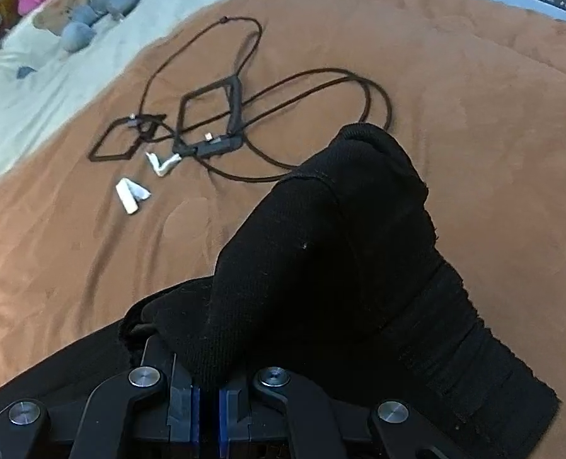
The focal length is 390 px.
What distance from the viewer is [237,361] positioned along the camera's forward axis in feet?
0.302

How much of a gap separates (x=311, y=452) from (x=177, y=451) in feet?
0.086

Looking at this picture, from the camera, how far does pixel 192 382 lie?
8.5cm

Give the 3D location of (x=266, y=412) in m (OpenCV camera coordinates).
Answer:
(-0.002, 0.039, 0.078)

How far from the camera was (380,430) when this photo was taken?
69mm

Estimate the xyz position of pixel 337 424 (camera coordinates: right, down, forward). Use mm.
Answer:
(12, 38, 71)

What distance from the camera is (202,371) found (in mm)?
86

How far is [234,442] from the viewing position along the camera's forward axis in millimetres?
70

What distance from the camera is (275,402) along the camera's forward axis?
7.9 centimetres

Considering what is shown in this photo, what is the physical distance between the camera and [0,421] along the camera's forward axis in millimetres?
55

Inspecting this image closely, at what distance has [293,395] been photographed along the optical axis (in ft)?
0.261

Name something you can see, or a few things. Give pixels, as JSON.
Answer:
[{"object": "orange blanket", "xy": [496, 104]}, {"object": "black pants", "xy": [345, 255]}]
